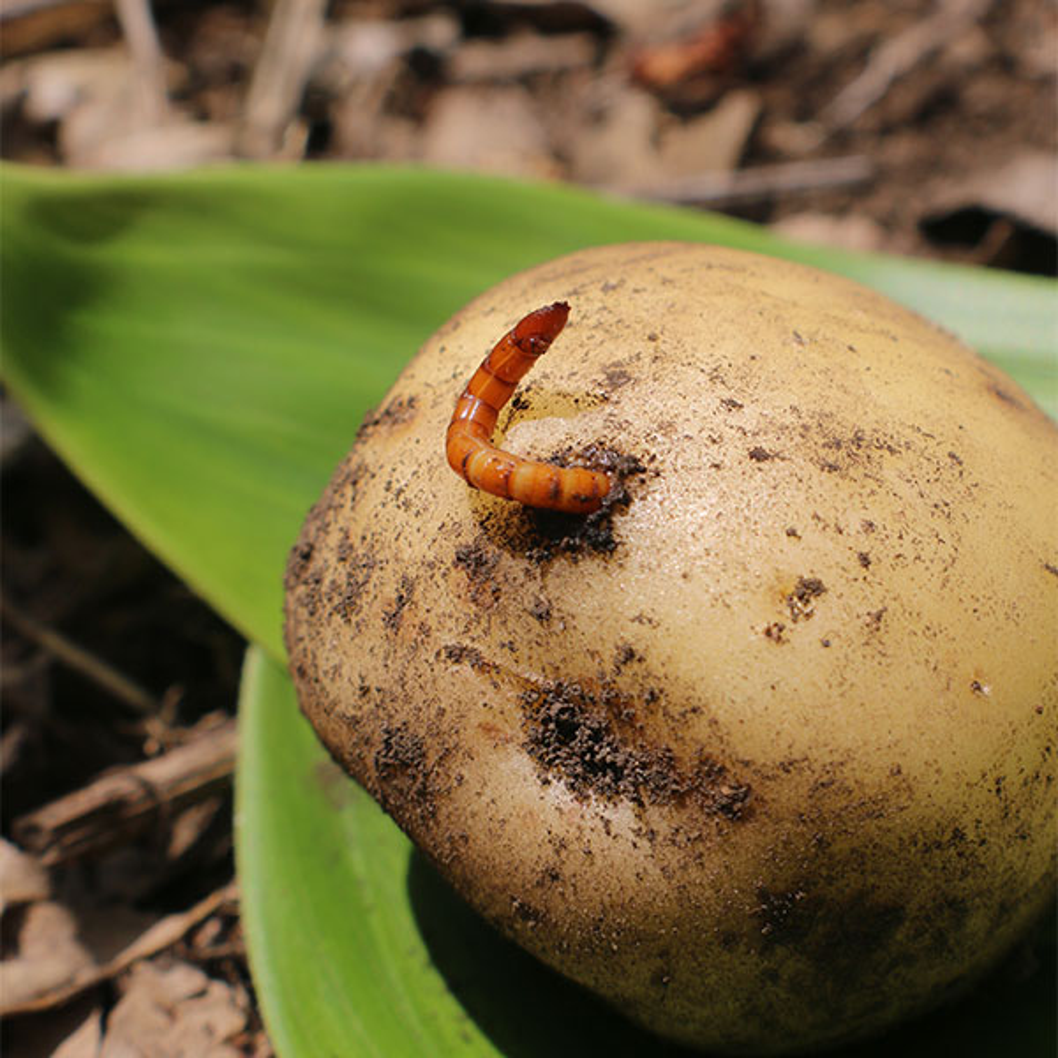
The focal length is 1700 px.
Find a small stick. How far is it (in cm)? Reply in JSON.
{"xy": [760, 182], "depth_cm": 19.3}
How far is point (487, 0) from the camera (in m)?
0.218
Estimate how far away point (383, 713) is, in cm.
10.9
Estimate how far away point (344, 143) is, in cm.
20.7
